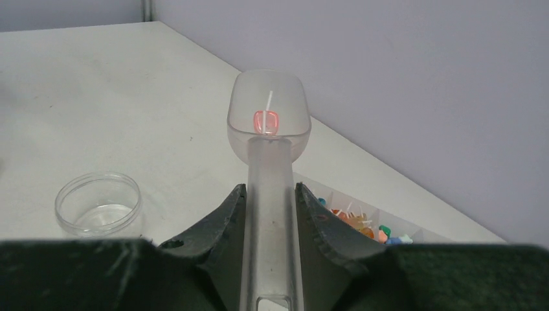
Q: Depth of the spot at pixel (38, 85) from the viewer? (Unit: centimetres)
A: 53.2
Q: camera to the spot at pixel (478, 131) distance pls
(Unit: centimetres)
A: 48.0
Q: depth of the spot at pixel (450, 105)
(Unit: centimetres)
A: 48.8
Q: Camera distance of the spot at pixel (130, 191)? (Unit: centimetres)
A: 40.7
